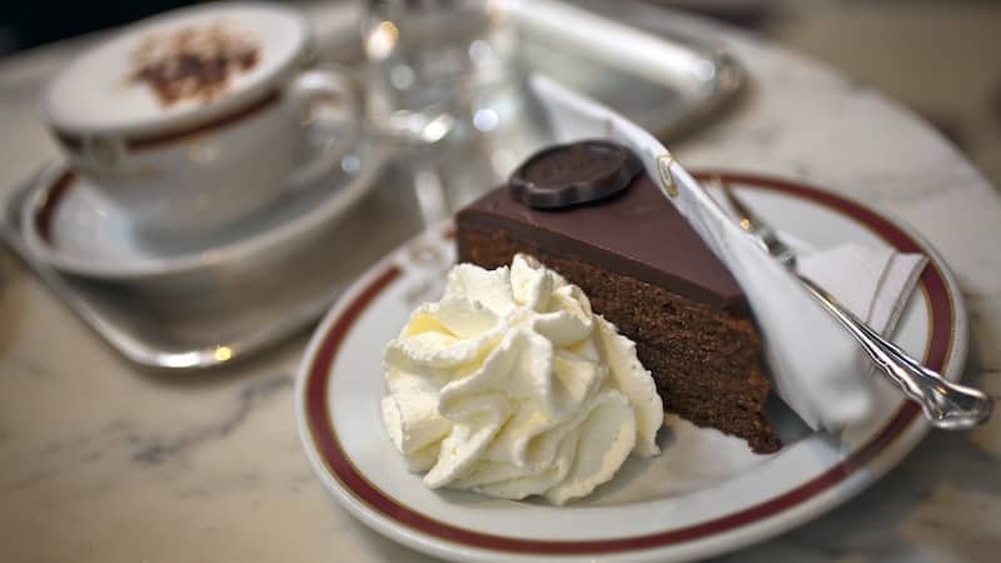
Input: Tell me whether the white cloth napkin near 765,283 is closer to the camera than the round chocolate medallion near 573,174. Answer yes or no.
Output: yes
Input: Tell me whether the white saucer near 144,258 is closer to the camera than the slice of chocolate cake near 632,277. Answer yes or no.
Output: no
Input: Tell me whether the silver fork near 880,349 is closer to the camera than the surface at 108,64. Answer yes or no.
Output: yes
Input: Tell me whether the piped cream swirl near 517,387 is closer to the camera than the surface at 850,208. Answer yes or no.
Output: yes
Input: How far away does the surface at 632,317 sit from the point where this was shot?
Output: 42.8 centimeters
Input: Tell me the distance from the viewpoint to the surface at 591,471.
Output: 39.6 centimeters
